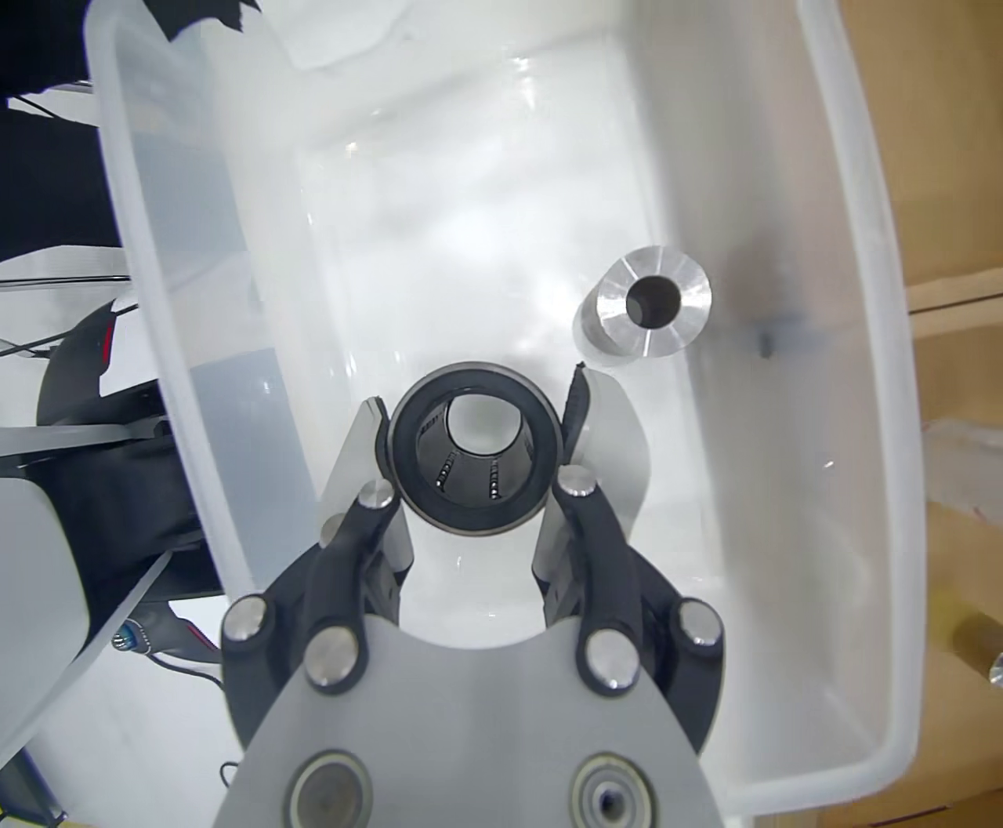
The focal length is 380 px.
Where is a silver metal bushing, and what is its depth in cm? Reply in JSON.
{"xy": [645, 309], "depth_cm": 13.4}
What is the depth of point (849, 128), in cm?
7.5
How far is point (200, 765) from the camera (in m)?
0.969
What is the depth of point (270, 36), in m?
0.128
